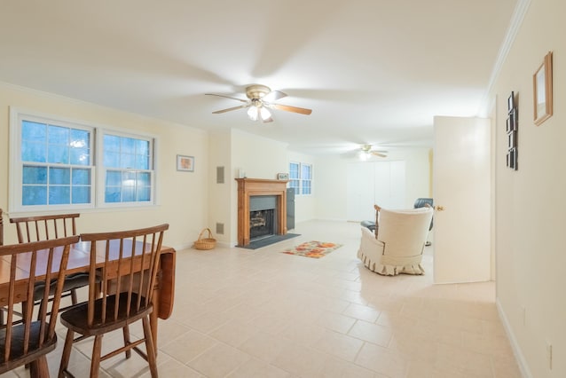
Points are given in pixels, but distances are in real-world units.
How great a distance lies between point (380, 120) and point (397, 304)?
3043mm

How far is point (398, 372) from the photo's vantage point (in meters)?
1.82

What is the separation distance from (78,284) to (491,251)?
4360 mm

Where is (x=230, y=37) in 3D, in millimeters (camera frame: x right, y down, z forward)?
(-411, -1180, 2207)

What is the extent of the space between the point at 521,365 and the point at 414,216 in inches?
77.3

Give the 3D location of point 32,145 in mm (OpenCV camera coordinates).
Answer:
(-3073, -528, 3473)

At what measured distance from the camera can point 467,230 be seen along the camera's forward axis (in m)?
3.43

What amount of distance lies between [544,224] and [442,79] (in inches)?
80.9

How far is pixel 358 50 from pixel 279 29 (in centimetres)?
74

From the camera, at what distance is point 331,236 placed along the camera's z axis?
681 centimetres

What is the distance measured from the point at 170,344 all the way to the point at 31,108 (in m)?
3.30

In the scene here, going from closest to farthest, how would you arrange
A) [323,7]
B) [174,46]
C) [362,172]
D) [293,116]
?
[323,7], [174,46], [293,116], [362,172]

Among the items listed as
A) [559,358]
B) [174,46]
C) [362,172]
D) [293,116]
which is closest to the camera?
[559,358]

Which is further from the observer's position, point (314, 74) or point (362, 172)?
point (362, 172)

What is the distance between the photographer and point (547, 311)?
1.45 meters

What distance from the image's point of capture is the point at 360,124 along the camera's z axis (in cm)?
509

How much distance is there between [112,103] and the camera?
3.89 m

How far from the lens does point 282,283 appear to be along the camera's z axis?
3502 mm

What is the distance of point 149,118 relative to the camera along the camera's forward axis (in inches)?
184

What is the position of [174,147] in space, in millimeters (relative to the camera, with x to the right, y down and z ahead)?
(-1977, -751, 5152)

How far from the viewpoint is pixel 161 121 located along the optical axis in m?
4.87

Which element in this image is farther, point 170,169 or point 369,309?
point 170,169

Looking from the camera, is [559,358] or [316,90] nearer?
[559,358]
